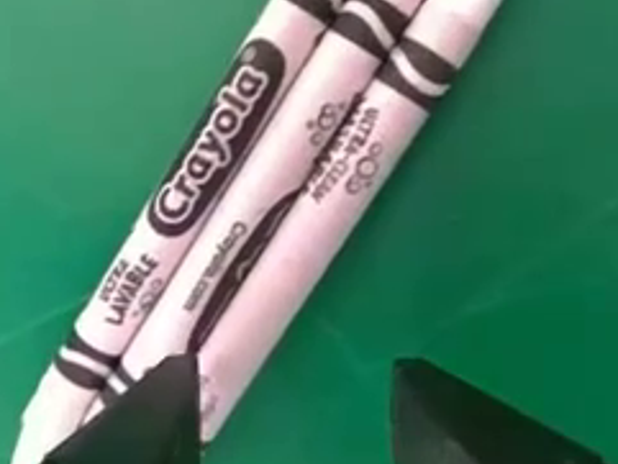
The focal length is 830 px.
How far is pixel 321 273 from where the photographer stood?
0.116m

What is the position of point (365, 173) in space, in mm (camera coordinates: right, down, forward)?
(7, -7, 107)

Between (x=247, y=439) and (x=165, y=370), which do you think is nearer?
(x=165, y=370)

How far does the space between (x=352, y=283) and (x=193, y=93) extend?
35 mm

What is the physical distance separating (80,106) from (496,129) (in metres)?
0.058

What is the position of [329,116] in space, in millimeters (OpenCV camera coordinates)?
(2, -15, 107)

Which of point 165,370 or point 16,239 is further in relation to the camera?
point 16,239

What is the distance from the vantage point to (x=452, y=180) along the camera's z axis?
113mm

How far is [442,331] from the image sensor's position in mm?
115

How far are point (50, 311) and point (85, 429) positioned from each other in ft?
0.154

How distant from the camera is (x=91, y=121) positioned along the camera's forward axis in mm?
119

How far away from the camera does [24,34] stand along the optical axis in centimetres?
11.9

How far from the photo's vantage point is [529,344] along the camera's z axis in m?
0.114

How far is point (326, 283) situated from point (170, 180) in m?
0.026

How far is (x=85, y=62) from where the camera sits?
0.118 m

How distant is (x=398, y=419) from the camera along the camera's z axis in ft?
0.336

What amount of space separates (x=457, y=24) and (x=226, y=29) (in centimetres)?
3.1

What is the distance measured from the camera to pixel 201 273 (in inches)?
4.36

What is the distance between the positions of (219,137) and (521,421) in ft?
0.167

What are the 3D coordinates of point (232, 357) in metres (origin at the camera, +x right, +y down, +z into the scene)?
(-0.011, 0.017, 0.112)
